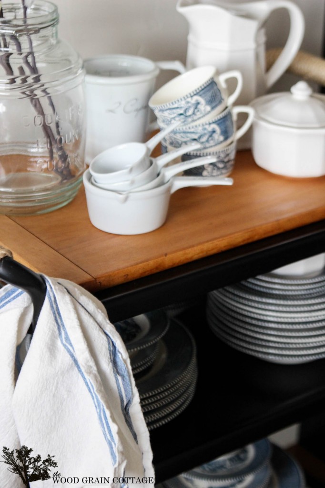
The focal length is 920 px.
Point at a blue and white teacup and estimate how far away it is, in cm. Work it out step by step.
Position in the image: (211, 130)
Endpoints: (162, 144), (252, 118)
Size in the image = sqrt((252 - 162)^2 + (144 - 118)^2) = 94 px
Actual size ≈ 10.8 cm
Distance from the camera = focal length * actual size / size in the image = 920 * 10.8 / 94 = 105.7 cm
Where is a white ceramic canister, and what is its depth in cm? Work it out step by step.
Position in the image: (119, 99)
Endpoints: (88, 163), (139, 56)
Size in the image = sqrt((139 - 88)^2 + (163 - 56)^2) = 119 px
Actual size ≈ 14.1 cm
Distance from the camera = focal length * actual size / size in the image = 920 * 14.1 / 119 = 109.0 cm
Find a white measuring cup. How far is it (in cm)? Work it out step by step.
Position in the image: (137, 204)
Endpoints: (89, 216), (231, 183)
Size in the image = sqrt((231 - 89)^2 + (216 - 183)^2) = 146 px
Actual size ≈ 15.4 cm
Distance from the camera = focal length * actual size / size in the image = 920 * 15.4 / 146 = 97.0 cm
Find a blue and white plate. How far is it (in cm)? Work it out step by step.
Position in the image: (234, 470)
Endpoints: (187, 481), (270, 452)
Size in the image = sqrt((270 - 187)^2 + (481 - 452)^2) = 88 px
Actual size ≈ 12.5 cm
Distance from the camera = focal length * actual size / size in the image = 920 * 12.5 / 88 = 130.7 cm
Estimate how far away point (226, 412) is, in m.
1.091
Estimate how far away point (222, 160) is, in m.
1.082
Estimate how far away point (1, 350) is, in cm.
86.2
